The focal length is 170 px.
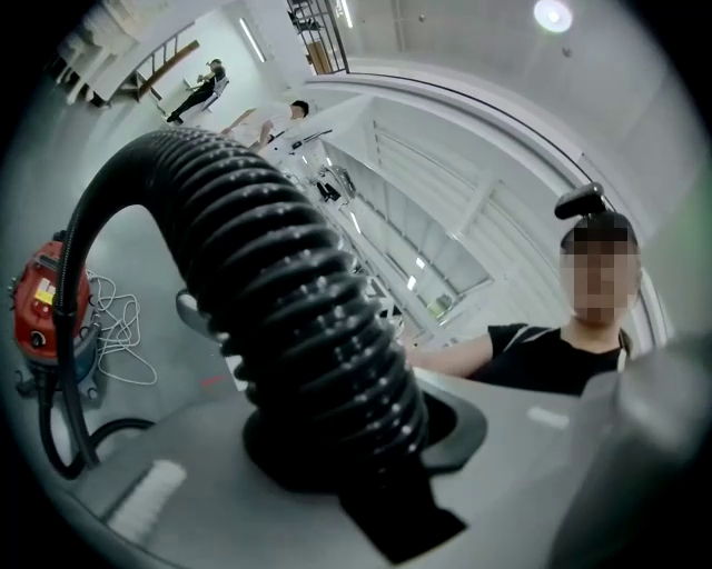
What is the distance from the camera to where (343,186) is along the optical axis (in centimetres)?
107.5

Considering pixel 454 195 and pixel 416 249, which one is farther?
pixel 454 195

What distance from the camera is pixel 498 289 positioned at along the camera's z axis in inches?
28.33

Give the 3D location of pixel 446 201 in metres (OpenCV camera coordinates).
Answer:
(1.189, -1.150, 2.061)

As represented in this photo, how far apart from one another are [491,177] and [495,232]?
0.784 m

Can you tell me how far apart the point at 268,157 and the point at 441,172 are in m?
1.971

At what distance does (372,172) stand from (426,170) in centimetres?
133.8

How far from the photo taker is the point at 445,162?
1.578 metres

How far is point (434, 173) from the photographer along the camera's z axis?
189.0 centimetres

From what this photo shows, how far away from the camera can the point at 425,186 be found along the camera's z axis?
7.259ft

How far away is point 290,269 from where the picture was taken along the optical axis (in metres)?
0.066

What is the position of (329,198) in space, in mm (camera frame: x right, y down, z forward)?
(-212, -578, 1048)

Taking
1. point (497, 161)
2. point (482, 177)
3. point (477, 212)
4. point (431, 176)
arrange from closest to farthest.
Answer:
1. point (497, 161)
2. point (482, 177)
3. point (477, 212)
4. point (431, 176)

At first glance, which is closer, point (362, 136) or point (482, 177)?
point (482, 177)

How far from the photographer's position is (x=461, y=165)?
1.418 meters

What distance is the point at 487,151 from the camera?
93.5 cm

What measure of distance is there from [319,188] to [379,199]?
613 millimetres
